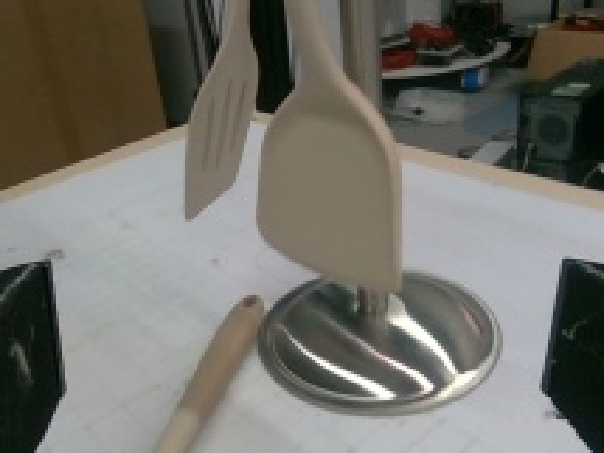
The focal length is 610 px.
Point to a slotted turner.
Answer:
(220, 113)

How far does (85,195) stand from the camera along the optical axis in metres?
0.645

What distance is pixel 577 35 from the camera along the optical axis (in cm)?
253.4

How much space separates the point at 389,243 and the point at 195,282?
22.5cm

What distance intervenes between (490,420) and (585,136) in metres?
1.555

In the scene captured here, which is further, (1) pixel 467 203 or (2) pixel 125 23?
(2) pixel 125 23

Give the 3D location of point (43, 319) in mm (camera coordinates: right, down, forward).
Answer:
(-39, 14, 88)

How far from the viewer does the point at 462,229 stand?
50.0 centimetres

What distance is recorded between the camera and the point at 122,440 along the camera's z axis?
1.058 ft

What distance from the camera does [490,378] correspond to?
345 mm

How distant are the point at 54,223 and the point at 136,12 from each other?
161.7cm

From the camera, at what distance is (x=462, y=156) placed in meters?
2.307

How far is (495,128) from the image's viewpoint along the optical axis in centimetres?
252.1

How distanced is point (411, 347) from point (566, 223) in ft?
0.657

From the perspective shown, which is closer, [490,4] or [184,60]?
[184,60]

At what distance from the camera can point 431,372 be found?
345mm

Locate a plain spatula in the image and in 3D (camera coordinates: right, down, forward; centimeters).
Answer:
(332, 187), at (1.3, -1.8, 28.8)

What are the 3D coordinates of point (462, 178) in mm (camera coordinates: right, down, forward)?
(145, -43, 583)

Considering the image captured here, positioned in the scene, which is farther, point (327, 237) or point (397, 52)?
point (397, 52)
